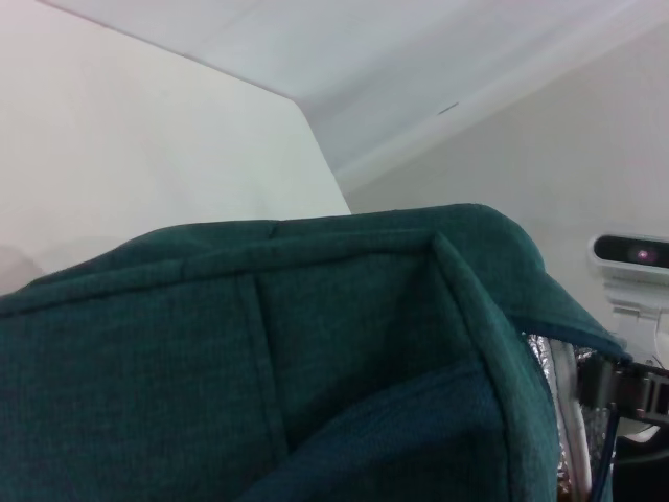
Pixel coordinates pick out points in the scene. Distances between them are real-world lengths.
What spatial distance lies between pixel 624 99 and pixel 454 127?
0.342 metres

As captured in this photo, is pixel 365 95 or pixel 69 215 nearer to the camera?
pixel 69 215

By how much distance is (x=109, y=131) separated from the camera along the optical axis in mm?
388

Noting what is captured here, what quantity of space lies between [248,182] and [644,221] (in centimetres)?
103.5

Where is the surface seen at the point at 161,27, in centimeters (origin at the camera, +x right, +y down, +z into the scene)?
(-12.3, -16.7, 47.4)

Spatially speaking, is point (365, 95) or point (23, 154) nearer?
point (23, 154)

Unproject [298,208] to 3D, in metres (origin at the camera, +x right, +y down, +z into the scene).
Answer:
(-0.029, -0.043, 0.616)

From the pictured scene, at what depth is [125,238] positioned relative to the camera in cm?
35.7

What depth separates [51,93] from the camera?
1.169ft

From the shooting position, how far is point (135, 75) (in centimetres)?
44.8

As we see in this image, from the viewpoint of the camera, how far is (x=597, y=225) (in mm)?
1300

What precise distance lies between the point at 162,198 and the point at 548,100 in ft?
3.446

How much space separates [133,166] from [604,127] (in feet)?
3.646

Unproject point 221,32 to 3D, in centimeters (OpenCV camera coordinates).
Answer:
(-8.7, -17.9, 52.1)

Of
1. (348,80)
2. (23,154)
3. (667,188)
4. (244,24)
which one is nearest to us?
(23,154)

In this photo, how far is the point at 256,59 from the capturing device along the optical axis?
59.8 centimetres

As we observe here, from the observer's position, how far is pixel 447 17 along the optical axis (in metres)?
0.714

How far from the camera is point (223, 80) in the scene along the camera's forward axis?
58.8cm

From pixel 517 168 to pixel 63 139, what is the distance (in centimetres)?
108.8

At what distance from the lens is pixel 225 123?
0.550 meters

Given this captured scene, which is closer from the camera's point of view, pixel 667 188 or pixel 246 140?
pixel 246 140

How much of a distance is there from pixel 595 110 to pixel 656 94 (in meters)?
0.122

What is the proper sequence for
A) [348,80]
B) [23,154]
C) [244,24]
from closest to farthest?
[23,154], [244,24], [348,80]
